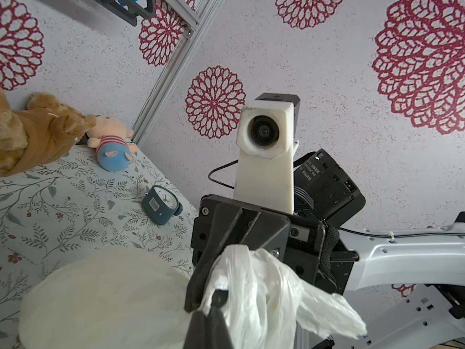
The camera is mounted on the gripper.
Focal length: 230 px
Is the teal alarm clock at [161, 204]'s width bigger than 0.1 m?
No
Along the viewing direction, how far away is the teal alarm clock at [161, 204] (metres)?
0.579
